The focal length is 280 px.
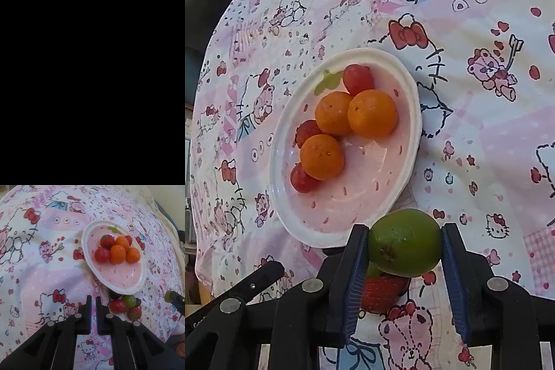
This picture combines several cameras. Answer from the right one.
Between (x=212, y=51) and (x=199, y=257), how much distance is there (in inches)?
16.17

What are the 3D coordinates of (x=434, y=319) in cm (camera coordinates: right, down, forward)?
(4.3, 9.5, 17.9)

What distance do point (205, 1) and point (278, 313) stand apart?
3.169 feet

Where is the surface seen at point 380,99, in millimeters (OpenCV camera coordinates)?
(8, -72, 228)

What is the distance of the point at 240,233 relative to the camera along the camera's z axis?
1.236 feet

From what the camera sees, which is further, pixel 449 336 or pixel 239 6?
pixel 239 6

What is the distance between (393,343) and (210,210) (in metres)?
0.382

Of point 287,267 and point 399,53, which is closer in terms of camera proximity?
point 399,53

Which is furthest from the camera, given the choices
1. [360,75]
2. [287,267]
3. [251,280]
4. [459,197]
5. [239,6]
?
[239,6]

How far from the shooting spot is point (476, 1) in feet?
0.613

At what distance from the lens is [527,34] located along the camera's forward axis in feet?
0.521

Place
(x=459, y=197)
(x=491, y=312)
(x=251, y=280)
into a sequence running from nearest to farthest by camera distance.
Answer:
(x=491, y=312), (x=459, y=197), (x=251, y=280)

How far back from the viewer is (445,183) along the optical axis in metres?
0.199

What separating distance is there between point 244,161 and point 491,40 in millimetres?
346

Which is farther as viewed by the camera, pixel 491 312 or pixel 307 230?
pixel 307 230

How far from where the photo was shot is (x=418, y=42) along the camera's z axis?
0.226 metres

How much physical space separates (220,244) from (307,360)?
0.426 meters

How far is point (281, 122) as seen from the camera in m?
0.323

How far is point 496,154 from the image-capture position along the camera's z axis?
0.537 ft

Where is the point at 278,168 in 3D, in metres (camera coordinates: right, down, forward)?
(-0.108, -0.017, 0.318)

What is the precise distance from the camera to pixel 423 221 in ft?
0.366

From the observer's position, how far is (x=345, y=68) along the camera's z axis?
0.853 feet

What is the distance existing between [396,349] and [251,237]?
23.9 cm
